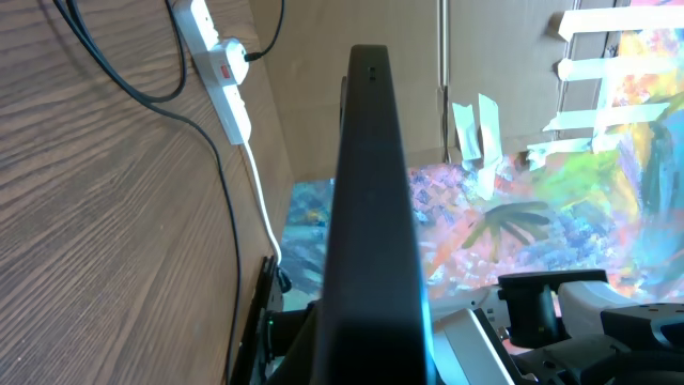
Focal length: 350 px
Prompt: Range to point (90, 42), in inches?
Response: 10.7

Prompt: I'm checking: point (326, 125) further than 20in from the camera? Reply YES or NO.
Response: YES

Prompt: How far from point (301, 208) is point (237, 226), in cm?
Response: 53.6

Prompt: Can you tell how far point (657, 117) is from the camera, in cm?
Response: 94.9

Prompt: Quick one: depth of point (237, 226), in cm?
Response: 53.1

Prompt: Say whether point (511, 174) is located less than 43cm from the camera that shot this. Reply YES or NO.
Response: NO

